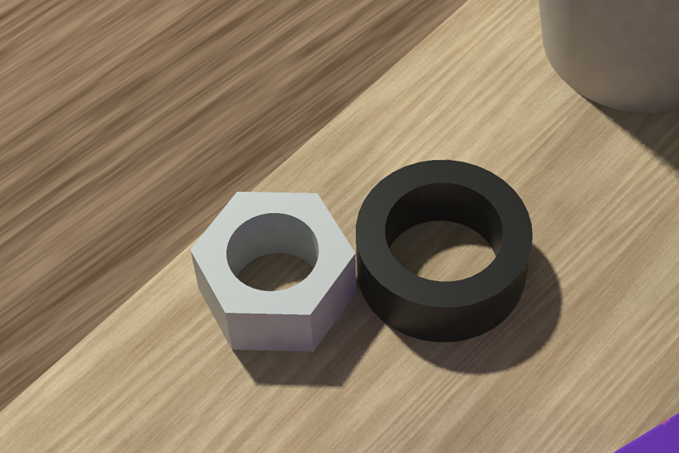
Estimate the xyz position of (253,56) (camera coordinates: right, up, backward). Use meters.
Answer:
(-0.027, 0.054, -0.432)

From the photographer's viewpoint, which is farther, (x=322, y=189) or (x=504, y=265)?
(x=322, y=189)

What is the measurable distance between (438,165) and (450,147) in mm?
29

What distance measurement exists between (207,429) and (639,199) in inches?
5.57

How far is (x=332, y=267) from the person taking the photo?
36.4cm

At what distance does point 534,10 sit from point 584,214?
7.9 centimetres

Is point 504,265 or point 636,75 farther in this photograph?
point 636,75

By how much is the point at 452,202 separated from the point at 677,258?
2.58 inches

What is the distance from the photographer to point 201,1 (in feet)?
1.46

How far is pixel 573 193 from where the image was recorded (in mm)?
400

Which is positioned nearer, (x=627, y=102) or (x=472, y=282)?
(x=472, y=282)

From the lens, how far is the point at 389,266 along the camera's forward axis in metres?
0.36

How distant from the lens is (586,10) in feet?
1.25

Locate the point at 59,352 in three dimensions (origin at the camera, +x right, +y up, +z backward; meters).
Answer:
(-0.077, -0.034, -0.375)

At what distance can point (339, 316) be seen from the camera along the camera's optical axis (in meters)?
0.38

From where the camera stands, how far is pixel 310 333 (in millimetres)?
364

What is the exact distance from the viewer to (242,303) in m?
0.36
